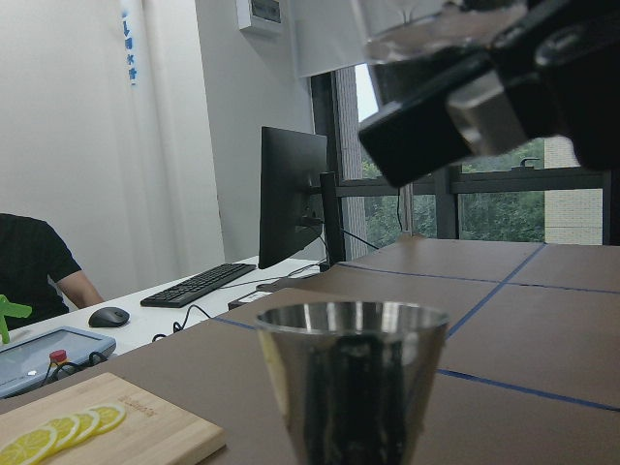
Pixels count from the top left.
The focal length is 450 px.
Query: Any idea how far the spot at column 175, row 288 is from the spot at column 387, row 260?
(a) 13.8 cm
(b) 30.4 cm
(c) 66.7 cm
(d) 6.3 cm
Result: c
Query: Roughly how far is the spot at column 475, row 432 from the spot at column 11, row 288 in the actual scene?
(a) 100.6 cm
(b) 203.3 cm
(c) 143.0 cm
(d) 288.9 cm
Result: c
Query: So how far away from us is the spot at column 292, row 150 in this picture?
(a) 371.3 cm
(b) 110.9 cm
(c) 202.9 cm
(d) 60.6 cm
Result: b
Query: The spot at column 475, row 432 — depth?
(a) 42.3 cm
(b) 28.1 cm
Result: a
Query: Distance from camera to the spot at column 11, row 288: does it exceed 200 cm?
(a) No
(b) Yes
Result: a
Query: So how far away from us is the spot at column 387, row 260 in this picture?
(a) 115.3 cm
(b) 205.9 cm
Result: a
Query: Roughly how far is the spot at column 448, row 26 from the spot at column 292, row 150 in the actual scene?
(a) 100.7 cm
(b) 64.2 cm
Result: a
